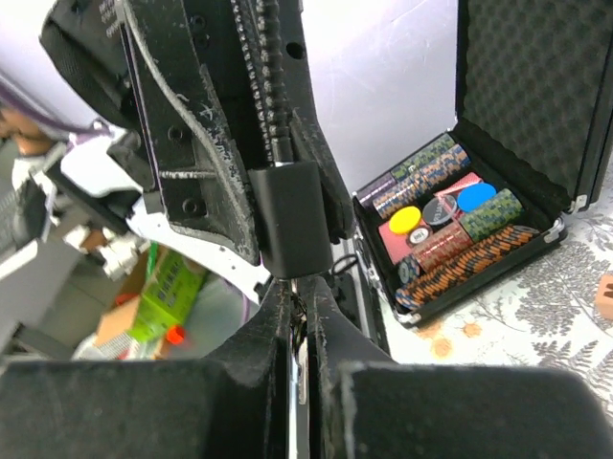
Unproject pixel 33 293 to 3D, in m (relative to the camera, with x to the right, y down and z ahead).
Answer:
(-1.443, 0.336, 2.149)

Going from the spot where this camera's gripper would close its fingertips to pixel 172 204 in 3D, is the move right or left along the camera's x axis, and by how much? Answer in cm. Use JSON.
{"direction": "left", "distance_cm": 5.3}

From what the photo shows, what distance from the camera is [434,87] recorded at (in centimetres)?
66.7

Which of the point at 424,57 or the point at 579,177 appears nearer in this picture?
the point at 579,177

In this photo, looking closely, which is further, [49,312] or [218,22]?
[49,312]

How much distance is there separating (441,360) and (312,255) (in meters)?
0.401

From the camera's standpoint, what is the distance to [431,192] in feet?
2.017

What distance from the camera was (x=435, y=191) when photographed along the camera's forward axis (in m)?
0.615

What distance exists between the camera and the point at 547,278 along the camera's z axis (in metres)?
0.438

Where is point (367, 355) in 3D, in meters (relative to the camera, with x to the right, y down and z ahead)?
(0.012, 0.024, 0.079)

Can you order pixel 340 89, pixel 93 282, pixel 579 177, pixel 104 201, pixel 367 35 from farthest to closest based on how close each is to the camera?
pixel 93 282
pixel 340 89
pixel 367 35
pixel 104 201
pixel 579 177

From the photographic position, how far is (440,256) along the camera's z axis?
50.5cm

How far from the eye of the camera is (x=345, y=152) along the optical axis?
73.8cm

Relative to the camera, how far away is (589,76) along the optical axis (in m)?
0.372

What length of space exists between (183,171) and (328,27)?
52.2 cm

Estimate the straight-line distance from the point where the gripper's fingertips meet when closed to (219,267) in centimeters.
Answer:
36.5

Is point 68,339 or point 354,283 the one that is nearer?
point 354,283

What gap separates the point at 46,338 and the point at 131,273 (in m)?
1.569

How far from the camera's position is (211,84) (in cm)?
14.2

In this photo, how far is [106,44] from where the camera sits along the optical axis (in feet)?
0.723

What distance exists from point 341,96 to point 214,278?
0.488 m

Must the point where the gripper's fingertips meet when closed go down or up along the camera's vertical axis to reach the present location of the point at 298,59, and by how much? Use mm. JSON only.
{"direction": "up", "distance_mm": 84}

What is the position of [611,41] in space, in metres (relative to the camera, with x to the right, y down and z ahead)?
(0.247, -0.152, 0.335)

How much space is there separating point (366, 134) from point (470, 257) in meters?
0.324

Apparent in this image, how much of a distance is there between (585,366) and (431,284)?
0.545ft

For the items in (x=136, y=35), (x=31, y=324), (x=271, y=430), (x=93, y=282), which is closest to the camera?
(x=271, y=430)

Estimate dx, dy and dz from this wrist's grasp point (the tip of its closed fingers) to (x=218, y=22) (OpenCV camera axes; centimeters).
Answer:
(-3.4, -10.4, 1.9)
